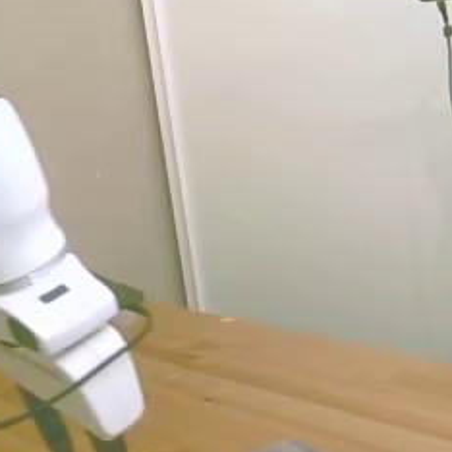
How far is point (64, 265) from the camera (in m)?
0.543
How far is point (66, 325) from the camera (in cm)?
50.4
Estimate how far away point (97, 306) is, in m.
0.518
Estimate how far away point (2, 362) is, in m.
0.650
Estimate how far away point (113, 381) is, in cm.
51.7
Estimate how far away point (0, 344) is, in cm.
63.3
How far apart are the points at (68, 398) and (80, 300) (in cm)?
8.5
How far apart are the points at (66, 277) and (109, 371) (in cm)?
7.6
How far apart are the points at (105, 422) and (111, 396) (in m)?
0.017
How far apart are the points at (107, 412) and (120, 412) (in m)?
0.011
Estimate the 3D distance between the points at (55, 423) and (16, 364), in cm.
7.1
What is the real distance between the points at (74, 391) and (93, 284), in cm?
7.8
